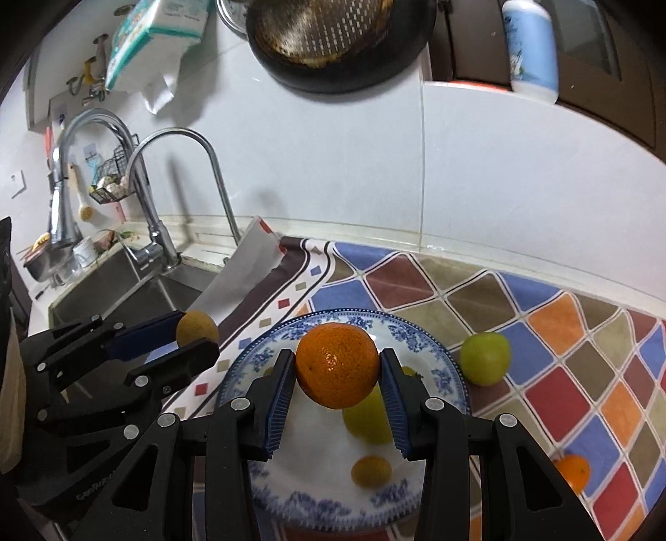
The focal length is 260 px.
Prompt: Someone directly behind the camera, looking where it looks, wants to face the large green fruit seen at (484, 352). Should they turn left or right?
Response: right

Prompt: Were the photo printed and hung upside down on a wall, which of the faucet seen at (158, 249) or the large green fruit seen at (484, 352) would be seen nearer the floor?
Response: the faucet

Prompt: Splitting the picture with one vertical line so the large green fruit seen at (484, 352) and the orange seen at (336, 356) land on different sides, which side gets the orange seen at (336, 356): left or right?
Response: left

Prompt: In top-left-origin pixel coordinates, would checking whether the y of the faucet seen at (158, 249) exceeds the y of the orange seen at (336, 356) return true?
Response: no

